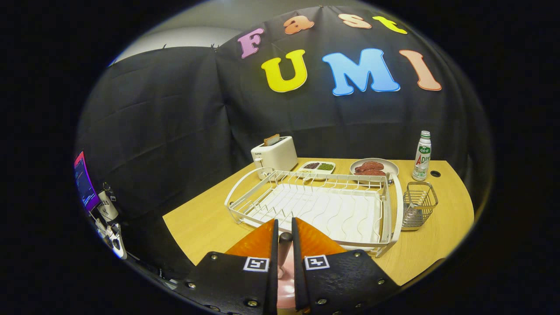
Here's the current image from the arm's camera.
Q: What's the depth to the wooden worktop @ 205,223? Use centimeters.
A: 39.7
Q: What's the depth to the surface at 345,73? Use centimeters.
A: 56.2
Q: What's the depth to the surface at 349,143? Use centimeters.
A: 72.0
